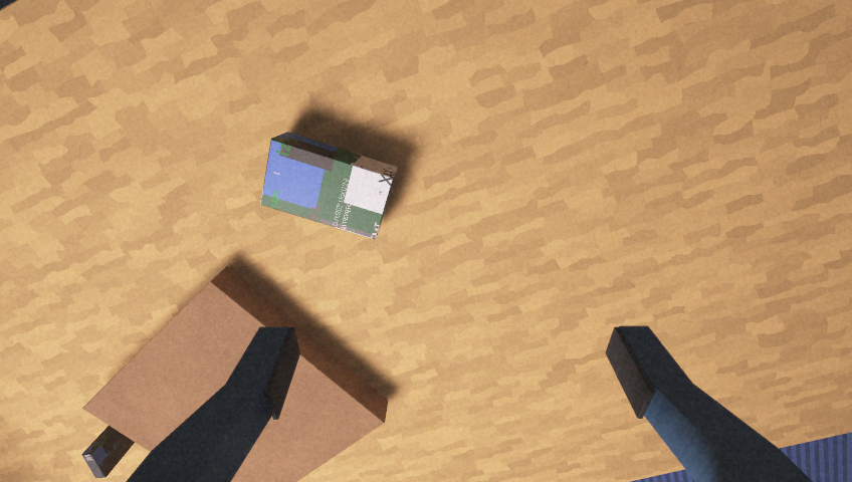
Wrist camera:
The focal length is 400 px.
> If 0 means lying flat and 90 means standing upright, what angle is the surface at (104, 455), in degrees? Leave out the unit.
90
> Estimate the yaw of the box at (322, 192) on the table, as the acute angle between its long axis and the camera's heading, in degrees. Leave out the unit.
77
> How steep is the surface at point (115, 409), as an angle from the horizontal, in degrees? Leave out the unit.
0
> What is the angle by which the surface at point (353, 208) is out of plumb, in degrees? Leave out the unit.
90
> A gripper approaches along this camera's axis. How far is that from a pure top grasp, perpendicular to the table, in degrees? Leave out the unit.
23
